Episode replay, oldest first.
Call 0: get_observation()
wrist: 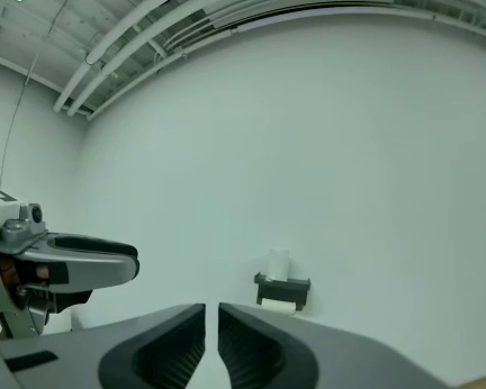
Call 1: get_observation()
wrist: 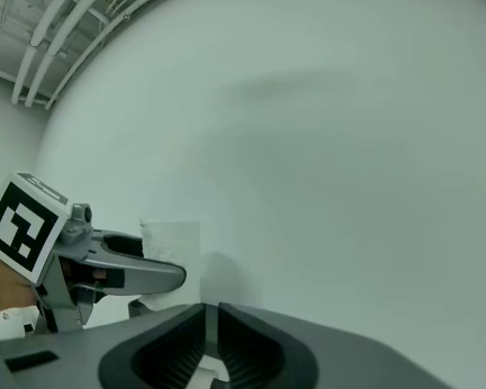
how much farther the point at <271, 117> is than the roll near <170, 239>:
105 millimeters
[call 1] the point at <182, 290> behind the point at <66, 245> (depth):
56 millimeters
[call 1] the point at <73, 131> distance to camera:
557 millimeters
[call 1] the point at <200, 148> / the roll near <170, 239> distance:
180 millimeters
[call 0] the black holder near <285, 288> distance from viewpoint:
443 millimeters
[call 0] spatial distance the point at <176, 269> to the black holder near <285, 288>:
461 millimeters
